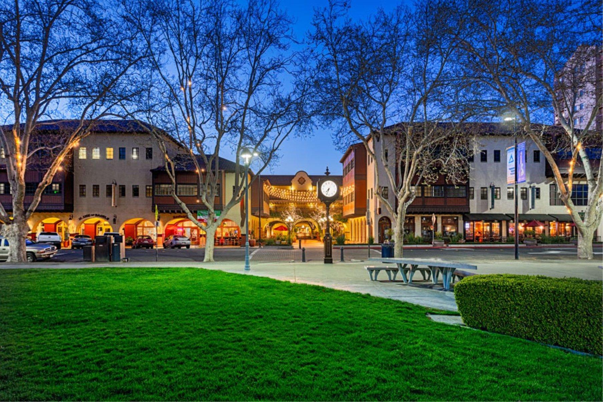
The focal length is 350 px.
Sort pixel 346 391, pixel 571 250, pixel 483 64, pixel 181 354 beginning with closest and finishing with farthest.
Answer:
pixel 346 391, pixel 181 354, pixel 483 64, pixel 571 250

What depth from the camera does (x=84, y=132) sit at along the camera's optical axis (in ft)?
74.4

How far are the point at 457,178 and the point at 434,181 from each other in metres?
4.30

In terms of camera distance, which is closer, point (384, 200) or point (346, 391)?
point (346, 391)

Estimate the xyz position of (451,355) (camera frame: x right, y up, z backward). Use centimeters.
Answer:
(220, -225, -512)

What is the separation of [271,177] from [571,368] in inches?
2888

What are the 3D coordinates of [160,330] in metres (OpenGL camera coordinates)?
(-2.52, -2.32, -6.26)

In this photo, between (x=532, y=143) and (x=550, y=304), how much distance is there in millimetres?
42623

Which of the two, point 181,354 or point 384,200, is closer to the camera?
point 181,354

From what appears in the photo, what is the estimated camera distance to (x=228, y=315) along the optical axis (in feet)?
23.9

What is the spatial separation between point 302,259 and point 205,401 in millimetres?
19934

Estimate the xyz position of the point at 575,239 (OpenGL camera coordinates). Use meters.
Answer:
(31.26, -4.41, -39.97)

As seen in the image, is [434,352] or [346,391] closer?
[346,391]

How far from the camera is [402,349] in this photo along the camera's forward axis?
5.37 metres

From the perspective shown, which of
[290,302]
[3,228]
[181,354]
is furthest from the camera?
[3,228]

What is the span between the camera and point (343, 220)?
53.6m

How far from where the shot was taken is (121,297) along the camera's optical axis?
909 centimetres

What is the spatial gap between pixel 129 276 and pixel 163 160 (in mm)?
30495

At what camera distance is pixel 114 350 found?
209 inches

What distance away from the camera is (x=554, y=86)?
1931 centimetres

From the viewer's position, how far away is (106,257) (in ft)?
70.6

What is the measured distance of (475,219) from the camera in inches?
1623

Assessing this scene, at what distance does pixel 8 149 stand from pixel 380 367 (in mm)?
24377
